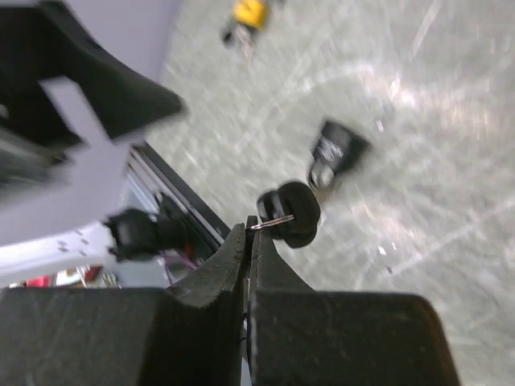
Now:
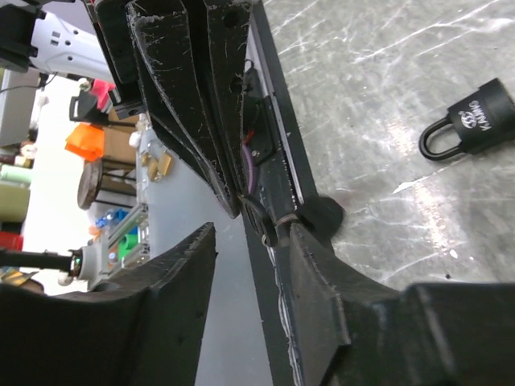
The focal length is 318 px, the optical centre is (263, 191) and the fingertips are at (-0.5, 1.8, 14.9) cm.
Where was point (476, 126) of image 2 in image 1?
[335, 157]
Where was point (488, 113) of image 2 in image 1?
[336, 144]
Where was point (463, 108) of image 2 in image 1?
[320, 148]
